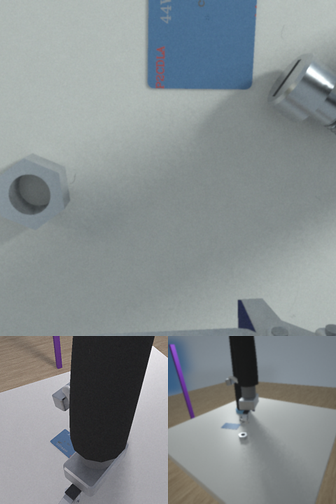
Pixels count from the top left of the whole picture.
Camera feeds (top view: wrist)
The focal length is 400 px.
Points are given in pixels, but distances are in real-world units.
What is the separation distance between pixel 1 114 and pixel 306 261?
0.185 meters

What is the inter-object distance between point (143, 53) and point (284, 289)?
0.502ft

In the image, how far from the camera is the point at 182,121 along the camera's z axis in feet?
0.684

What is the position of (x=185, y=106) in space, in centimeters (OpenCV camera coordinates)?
(0.9, -3.2, 20.7)

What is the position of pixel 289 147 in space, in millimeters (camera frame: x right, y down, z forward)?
(65, -11, 215)

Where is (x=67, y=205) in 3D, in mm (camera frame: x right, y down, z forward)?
(-54, 20, 212)

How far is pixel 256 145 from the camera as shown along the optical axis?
214 mm

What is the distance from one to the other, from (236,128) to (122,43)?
0.073m

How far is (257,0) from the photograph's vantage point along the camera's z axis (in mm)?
200

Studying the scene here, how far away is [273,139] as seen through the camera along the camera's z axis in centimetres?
21.4

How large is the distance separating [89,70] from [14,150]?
57mm

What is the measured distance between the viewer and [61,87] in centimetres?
20.1

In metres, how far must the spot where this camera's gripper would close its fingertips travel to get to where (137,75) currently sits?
0.122

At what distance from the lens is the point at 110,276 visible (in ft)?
0.727

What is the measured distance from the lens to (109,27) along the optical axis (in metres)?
0.197

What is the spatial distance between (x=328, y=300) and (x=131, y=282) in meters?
0.114

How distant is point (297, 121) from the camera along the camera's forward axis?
19.2cm

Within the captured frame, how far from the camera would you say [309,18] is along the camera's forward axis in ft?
0.667

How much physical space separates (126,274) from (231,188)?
76mm
